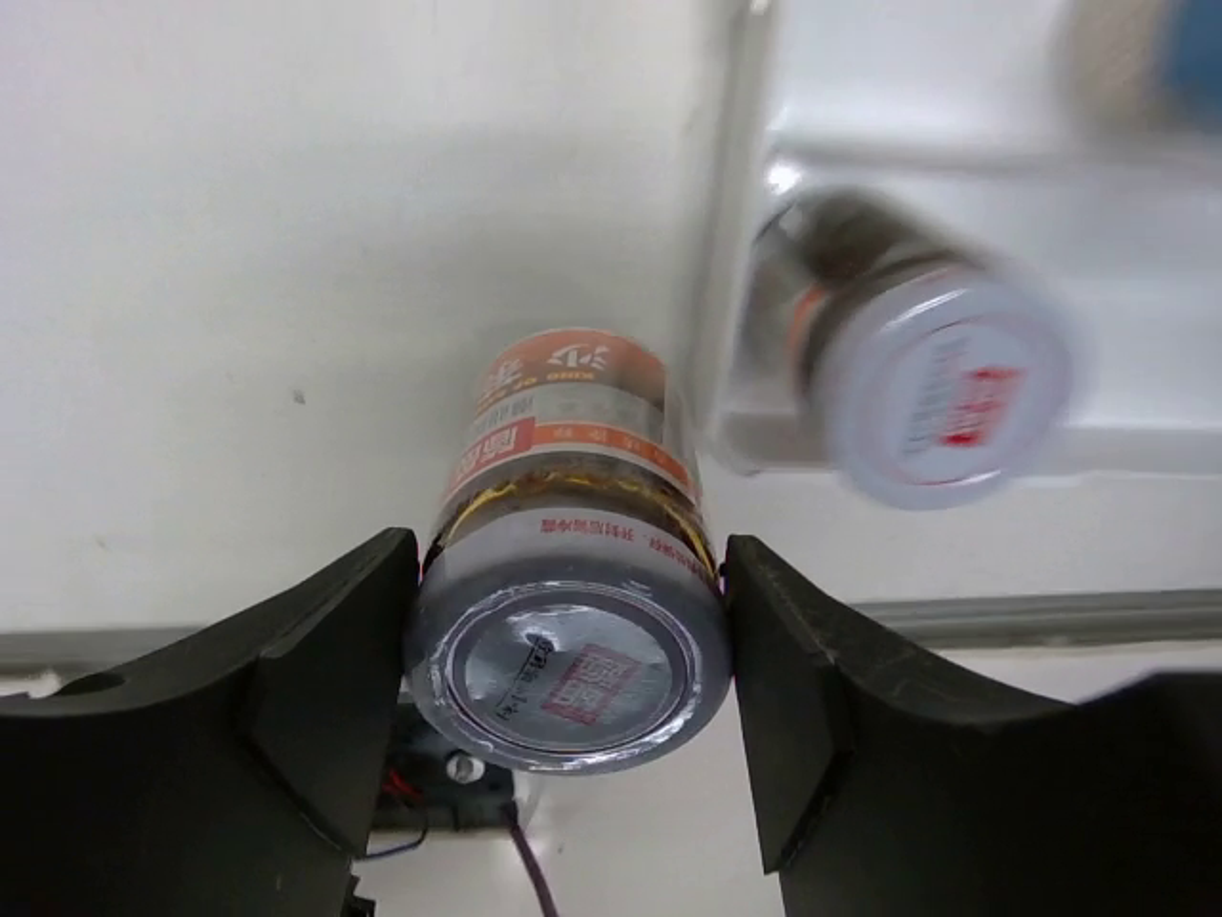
- How broad is the jar @ x=569, y=644 in centimeters? Roughly is fine. Just the number.
= 5
- between the white tray @ x=930, y=104 and the jar @ x=569, y=644 which is further from camera
= white tray
